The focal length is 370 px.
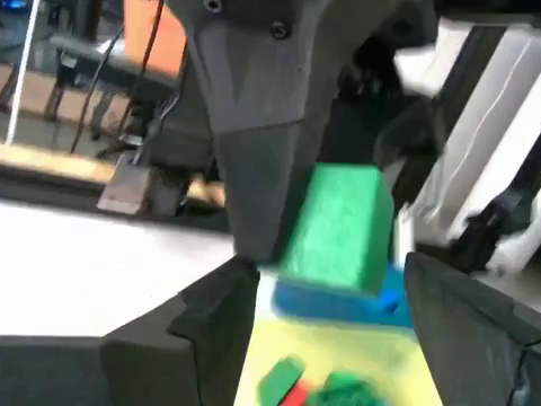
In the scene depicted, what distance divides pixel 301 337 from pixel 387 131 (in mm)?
258

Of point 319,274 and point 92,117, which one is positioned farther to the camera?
point 92,117

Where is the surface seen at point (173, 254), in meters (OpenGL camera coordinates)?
(-0.125, -0.066, -0.479)

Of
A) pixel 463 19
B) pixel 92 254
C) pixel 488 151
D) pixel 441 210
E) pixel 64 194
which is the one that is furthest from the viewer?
pixel 441 210

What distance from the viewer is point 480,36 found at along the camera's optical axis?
0.446 m

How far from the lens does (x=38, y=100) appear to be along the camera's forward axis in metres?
2.684

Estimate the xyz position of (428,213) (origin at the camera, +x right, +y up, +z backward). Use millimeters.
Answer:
(1367, -93, -3068)

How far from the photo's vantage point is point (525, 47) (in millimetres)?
2224

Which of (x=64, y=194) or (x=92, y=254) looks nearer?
(x=92, y=254)

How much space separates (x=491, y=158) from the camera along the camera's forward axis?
100.47 inches

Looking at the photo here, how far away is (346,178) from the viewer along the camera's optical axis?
9.8cm

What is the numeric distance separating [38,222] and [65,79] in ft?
1.610

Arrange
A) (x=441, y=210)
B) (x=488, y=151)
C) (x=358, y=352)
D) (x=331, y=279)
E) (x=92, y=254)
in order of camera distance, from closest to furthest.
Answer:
(x=331, y=279) → (x=358, y=352) → (x=92, y=254) → (x=488, y=151) → (x=441, y=210)

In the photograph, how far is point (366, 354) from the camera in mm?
373

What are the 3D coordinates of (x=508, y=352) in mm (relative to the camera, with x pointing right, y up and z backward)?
(41, -25, -59)

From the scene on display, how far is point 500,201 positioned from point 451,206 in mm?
2486

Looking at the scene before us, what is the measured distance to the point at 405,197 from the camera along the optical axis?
0.581 metres

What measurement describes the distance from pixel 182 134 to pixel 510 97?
264.8 centimetres

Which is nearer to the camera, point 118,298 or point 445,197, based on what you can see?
point 118,298

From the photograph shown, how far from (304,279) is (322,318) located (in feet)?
1.148

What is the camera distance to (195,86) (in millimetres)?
466

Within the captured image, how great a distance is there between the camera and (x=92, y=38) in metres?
0.802

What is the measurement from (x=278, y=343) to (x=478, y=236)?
528 millimetres
